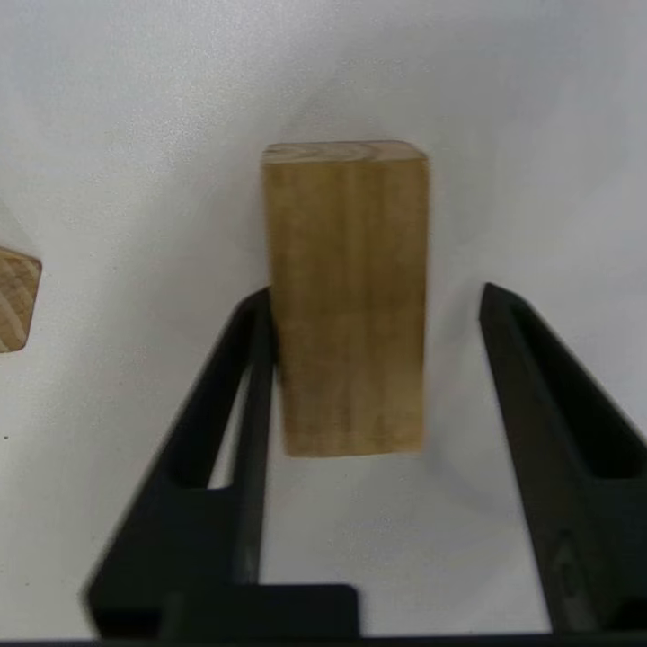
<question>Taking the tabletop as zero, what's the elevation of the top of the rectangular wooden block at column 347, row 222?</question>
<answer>18 mm.</answer>
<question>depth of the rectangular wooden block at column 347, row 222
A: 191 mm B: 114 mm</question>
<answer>B</answer>
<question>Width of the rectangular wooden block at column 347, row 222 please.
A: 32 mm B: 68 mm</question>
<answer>A</answer>
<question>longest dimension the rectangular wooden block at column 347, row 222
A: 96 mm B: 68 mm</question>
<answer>B</answer>
